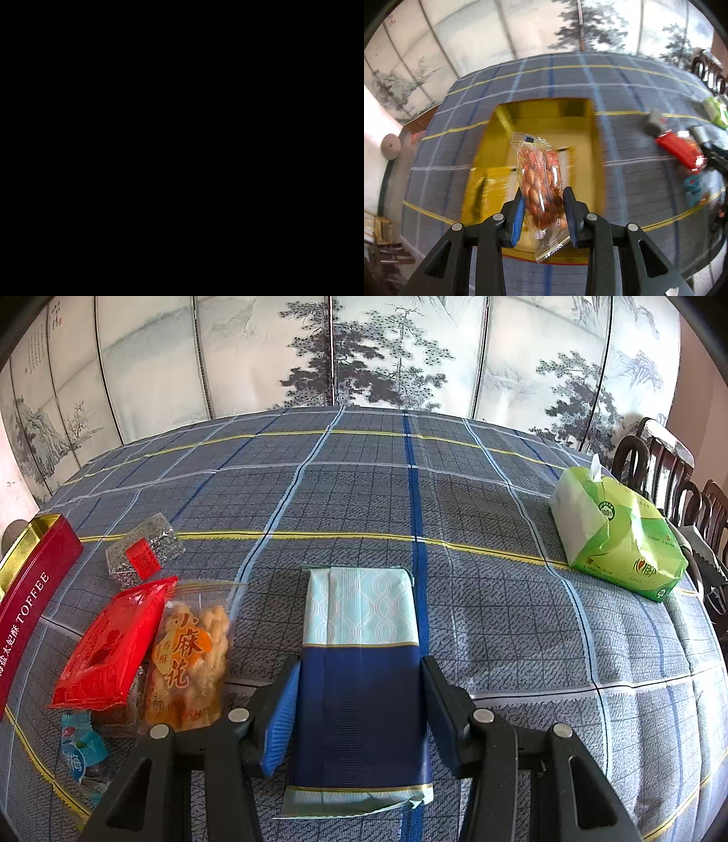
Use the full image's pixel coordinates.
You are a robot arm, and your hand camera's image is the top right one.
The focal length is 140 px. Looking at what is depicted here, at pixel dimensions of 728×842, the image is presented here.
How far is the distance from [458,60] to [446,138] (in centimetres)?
89.7

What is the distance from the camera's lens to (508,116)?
26.5 cm

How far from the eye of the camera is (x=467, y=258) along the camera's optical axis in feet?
0.164

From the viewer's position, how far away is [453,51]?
2.128 feet

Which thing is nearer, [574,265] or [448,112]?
[574,265]

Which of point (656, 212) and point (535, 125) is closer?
point (656, 212)

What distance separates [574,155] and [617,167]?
0.071 metres

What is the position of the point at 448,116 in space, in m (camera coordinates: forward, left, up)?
(0.353, 0.308, 0.122)

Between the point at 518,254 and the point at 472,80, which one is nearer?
the point at 518,254

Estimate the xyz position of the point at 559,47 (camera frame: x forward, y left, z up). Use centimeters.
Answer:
(75.3, -9.5, 73.8)

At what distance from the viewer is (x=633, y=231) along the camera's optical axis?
0.058m

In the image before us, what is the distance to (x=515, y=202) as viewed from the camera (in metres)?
0.092

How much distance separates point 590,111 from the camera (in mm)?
218

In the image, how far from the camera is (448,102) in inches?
15.86

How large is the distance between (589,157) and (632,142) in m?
0.088

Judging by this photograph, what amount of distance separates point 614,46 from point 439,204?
1.245 metres

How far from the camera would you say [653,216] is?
0.147 m

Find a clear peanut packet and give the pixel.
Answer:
[541,182]

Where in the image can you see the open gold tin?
(593, 145)
